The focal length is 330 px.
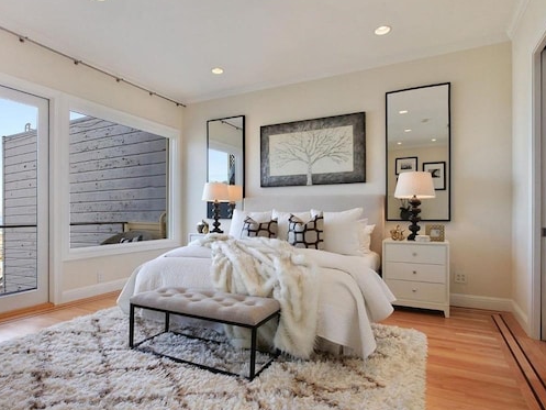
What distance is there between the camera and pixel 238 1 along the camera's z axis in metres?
2.86

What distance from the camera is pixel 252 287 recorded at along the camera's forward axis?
2245 millimetres

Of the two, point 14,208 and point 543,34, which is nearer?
point 543,34

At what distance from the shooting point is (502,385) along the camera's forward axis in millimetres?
1947

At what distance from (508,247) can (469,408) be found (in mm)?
2312

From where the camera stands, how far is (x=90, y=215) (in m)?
4.27

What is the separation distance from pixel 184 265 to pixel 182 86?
3.14m

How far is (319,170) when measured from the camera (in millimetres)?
4343

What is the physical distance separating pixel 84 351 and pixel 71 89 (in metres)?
2.98

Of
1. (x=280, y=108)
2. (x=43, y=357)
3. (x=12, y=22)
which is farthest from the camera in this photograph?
(x=280, y=108)

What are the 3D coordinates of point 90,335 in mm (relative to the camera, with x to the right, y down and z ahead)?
(-1452, 1040, 2527)

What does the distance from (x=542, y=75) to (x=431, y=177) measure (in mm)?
1183

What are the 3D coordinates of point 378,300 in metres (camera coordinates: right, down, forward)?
(0.73, 0.67, 2.30)

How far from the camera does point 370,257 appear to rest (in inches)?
132

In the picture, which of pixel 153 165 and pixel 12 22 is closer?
pixel 12 22

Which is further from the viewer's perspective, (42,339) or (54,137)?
(54,137)

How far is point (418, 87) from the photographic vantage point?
12.6 ft

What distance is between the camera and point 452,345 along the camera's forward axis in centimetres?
253

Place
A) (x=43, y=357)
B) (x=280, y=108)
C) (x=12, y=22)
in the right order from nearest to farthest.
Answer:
(x=43, y=357) < (x=12, y=22) < (x=280, y=108)

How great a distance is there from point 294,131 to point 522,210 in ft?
8.74

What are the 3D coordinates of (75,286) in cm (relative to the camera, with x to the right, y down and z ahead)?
(-232, 96, 373)

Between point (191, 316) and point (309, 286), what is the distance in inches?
30.6

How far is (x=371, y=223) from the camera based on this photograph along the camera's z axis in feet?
12.6
